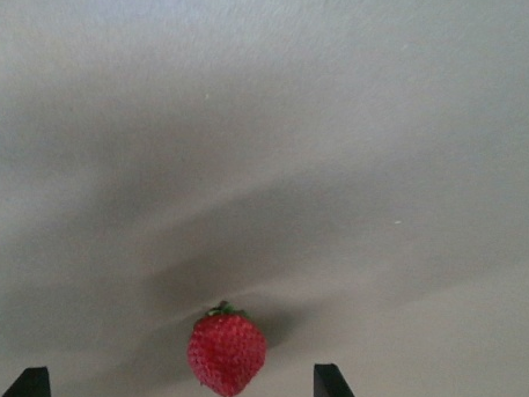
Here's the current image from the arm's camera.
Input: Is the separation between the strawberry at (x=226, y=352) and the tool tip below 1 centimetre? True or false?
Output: False
